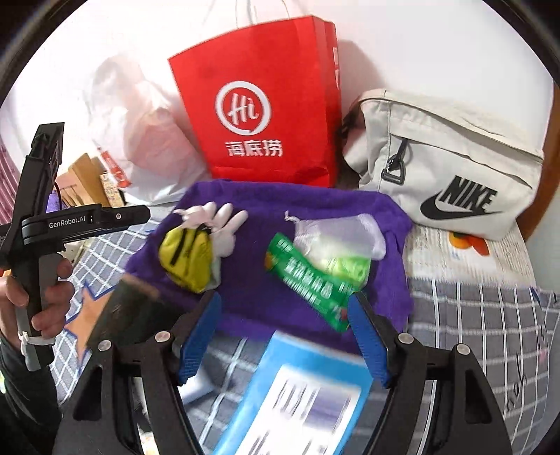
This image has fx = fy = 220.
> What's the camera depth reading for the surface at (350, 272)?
22.2cm
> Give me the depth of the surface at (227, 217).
32.6cm
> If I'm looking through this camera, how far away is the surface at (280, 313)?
22.7cm
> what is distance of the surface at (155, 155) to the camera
31.1cm
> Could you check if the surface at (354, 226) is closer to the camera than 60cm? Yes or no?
Yes
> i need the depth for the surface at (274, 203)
33.1cm
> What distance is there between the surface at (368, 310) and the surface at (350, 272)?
13.6cm
